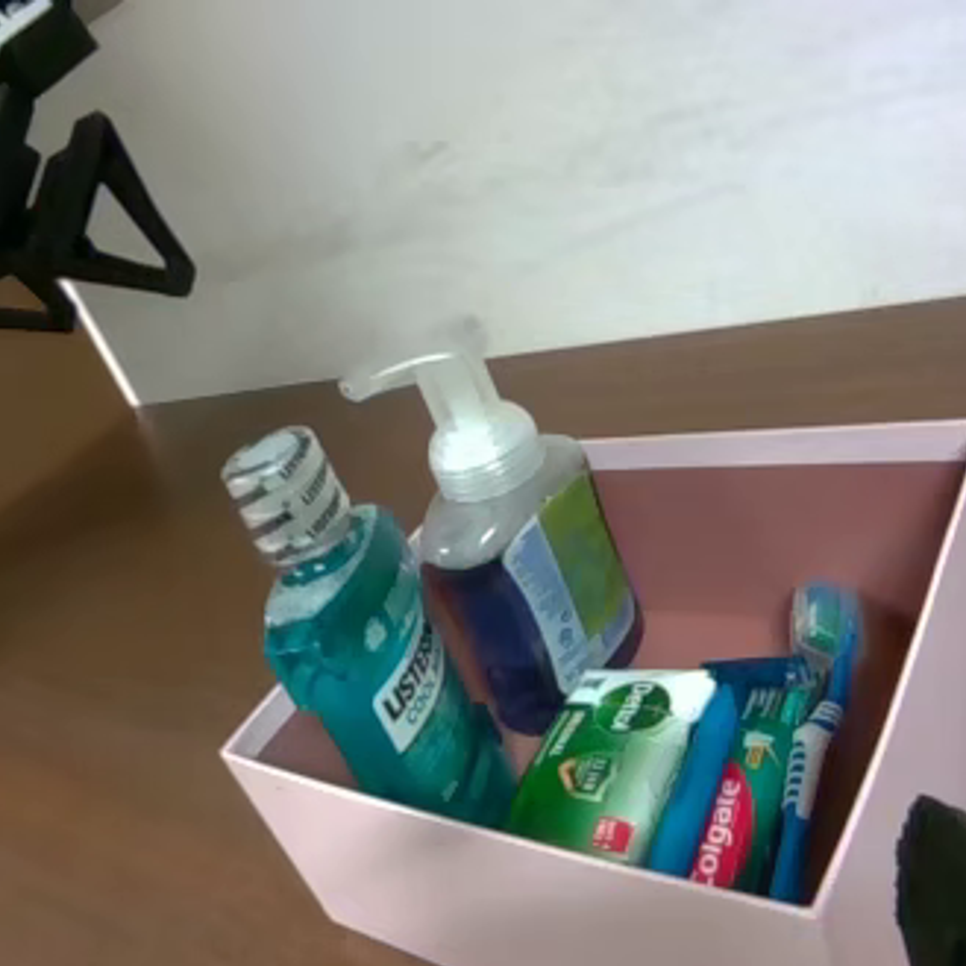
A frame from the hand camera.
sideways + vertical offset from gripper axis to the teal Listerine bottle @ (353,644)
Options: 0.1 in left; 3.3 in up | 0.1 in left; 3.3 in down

0.1 in left; 3.3 in down

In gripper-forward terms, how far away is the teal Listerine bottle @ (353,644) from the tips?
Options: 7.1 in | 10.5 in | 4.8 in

7.1 in

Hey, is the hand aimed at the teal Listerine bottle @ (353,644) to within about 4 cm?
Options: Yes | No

No

